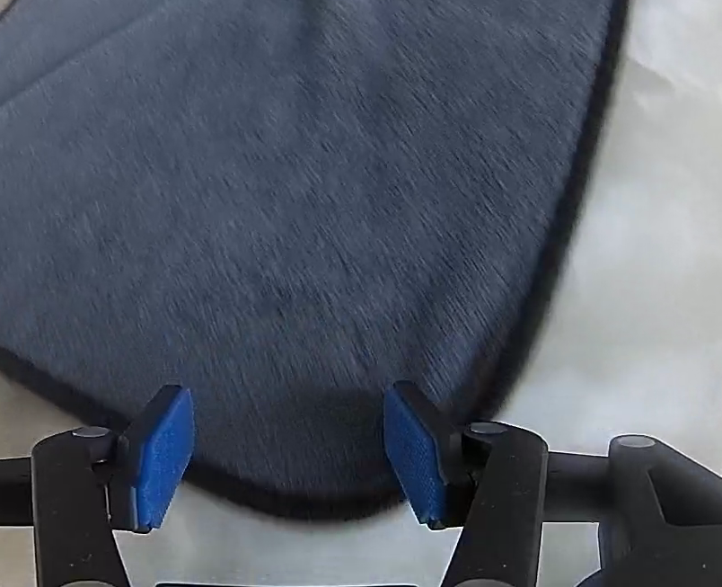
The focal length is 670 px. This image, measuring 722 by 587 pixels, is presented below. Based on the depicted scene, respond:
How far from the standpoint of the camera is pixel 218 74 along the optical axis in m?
0.233

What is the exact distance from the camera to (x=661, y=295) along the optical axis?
0.181 metres

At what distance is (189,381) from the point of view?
0.179 m

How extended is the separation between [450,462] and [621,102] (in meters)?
0.164

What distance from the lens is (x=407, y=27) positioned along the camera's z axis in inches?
9.19

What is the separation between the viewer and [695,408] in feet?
0.540

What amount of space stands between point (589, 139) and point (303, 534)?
14.5 cm

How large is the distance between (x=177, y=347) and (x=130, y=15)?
0.160 m

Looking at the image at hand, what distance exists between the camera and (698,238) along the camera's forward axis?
0.616 ft

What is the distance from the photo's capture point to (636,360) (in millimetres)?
173

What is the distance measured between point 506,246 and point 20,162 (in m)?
0.177

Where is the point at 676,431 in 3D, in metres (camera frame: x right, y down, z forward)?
(0.084, 0.037, 0.163)

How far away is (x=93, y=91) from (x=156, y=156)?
0.051m

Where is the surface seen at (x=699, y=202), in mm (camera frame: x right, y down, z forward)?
(108, -27, 193)

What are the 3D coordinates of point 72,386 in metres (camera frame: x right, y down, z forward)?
(-0.083, 0.028, 0.182)

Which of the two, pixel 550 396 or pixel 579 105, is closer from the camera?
pixel 550 396

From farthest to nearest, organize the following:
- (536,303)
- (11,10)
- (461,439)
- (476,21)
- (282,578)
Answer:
(11,10) → (476,21) → (536,303) → (282,578) → (461,439)

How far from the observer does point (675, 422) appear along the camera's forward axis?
164mm

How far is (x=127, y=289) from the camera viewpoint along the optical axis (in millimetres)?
195

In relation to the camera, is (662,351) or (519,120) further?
(519,120)

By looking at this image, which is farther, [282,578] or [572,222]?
[572,222]

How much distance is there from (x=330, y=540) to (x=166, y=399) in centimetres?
6.5

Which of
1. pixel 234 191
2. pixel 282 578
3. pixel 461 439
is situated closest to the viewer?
pixel 461 439
